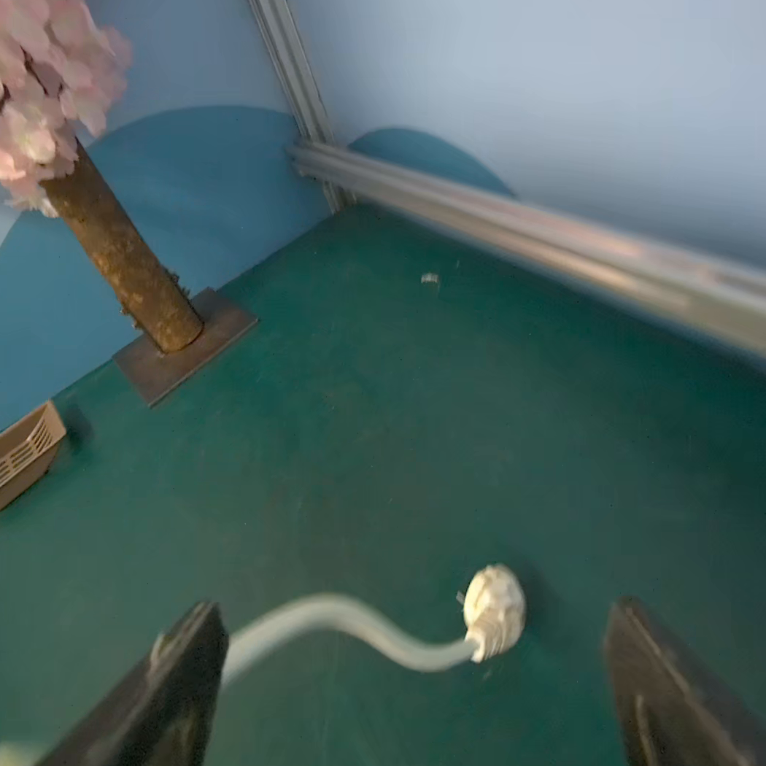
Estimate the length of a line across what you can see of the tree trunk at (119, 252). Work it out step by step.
Actual size ≈ 5.4 cm
Edge pixels: (97, 268), (141, 237)
Apparent size = √((141 - 97)² + (268 - 237)²) = 54 px
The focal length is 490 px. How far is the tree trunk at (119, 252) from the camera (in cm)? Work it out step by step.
Distance from the camera = focal length × actual size / apparent size = 490 × 5.4 / 54 = 49.0 cm
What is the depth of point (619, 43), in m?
0.332
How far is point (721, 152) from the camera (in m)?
0.318
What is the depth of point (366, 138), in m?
0.650
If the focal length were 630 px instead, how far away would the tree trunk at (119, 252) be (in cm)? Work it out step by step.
Distance from the camera = focal length × actual size / apparent size = 630 × 5.4 / 54 = 63.0 cm
